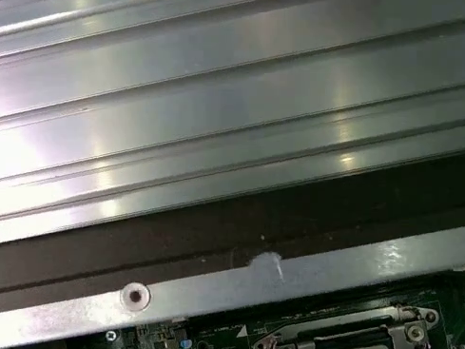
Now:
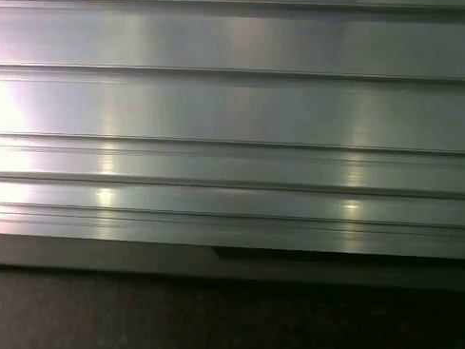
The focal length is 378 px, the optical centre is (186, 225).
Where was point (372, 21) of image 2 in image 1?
out of view
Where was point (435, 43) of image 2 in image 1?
out of view
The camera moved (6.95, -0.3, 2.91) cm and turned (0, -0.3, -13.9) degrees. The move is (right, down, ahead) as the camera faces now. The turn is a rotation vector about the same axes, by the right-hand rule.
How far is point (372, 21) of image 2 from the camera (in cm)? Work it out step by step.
In image 1: out of view, so can't triangulate
Depth ≈ 20.3 cm
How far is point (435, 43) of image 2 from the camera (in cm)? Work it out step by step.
In image 1: out of view, so can't triangulate
Depth ≈ 20.2 cm
